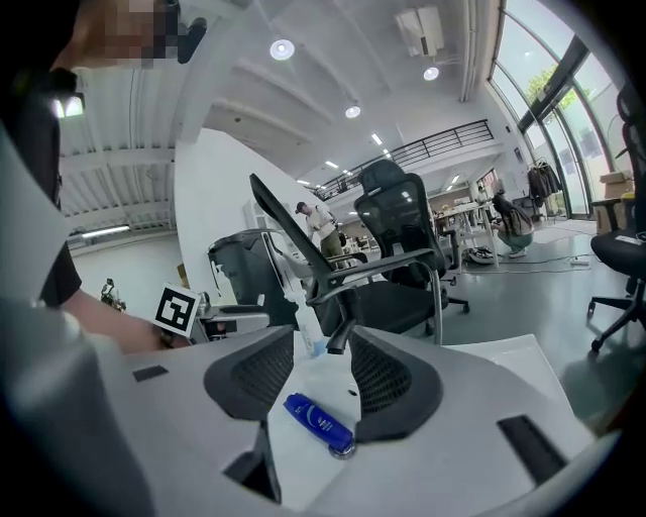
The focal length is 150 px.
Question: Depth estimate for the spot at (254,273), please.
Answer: 1.25m

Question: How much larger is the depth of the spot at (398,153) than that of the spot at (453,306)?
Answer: 3.68m

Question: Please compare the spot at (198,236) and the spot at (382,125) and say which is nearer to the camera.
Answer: the spot at (198,236)

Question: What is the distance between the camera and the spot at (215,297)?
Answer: 1.33m

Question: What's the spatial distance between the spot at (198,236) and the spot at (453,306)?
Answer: 2.44m

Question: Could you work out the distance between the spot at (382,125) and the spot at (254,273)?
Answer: 6.48m

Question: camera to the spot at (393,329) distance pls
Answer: 0.41m

